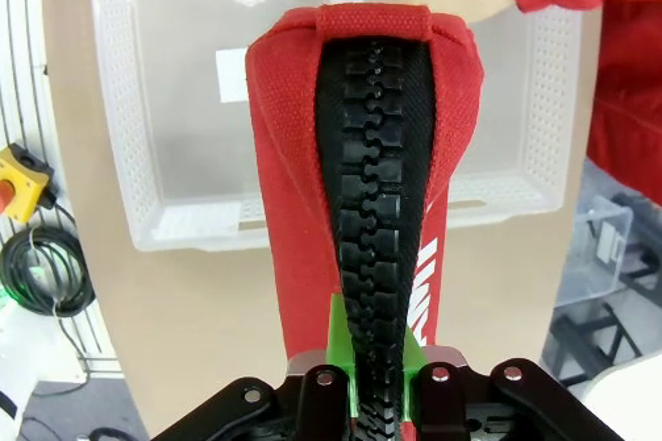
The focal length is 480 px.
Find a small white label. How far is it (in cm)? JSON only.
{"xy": [229, 58], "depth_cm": 42.9}
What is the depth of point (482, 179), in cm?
51.4
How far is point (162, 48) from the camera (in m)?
0.412
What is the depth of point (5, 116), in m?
0.519
